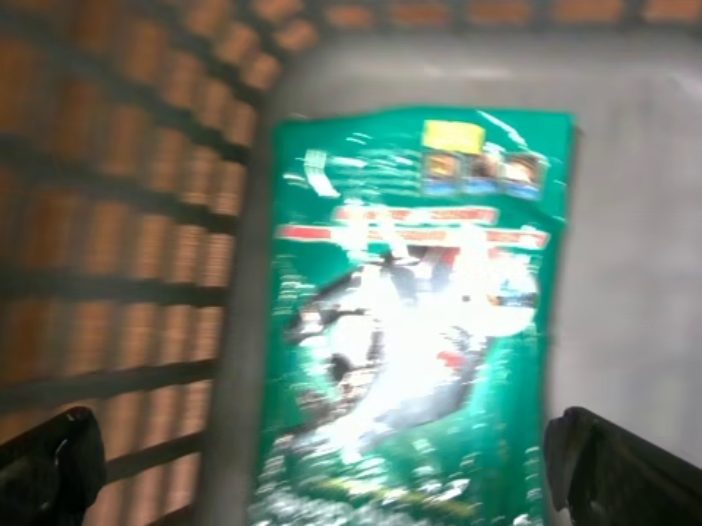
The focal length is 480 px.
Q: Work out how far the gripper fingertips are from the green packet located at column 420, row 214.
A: 0.150 meters
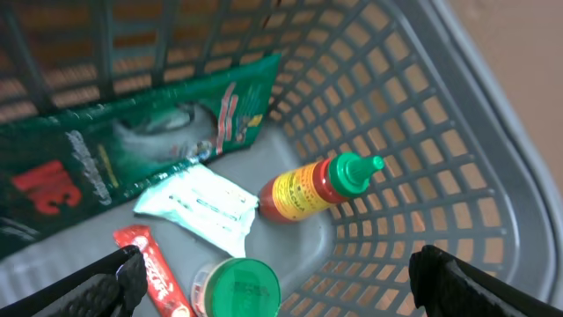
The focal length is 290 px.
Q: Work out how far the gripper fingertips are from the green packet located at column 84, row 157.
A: 0.194 meters
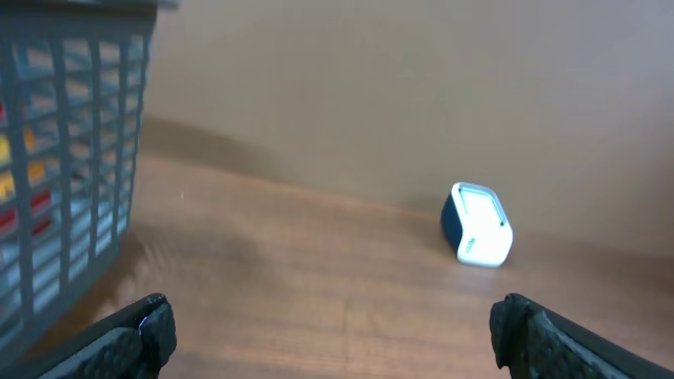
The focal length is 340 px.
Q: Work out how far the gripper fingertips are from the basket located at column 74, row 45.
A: 0.234 meters
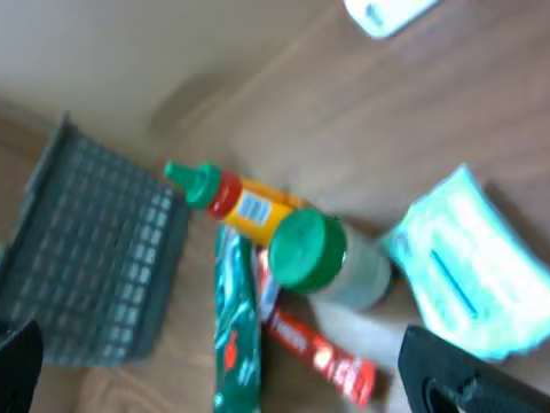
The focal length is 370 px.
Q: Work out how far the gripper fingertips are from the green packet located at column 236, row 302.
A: 0.309 meters
